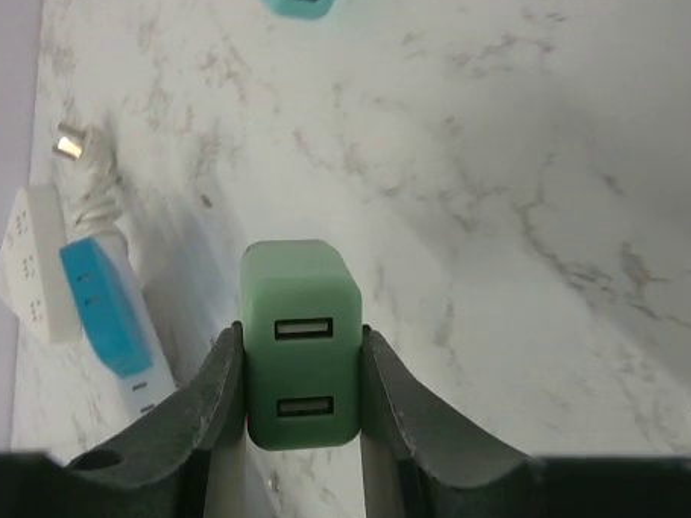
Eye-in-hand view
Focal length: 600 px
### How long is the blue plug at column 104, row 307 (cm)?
7.0

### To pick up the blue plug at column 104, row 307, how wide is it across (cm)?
2.5

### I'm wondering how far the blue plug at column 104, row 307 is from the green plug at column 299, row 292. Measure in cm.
17.2

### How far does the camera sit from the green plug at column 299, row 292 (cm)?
12.8

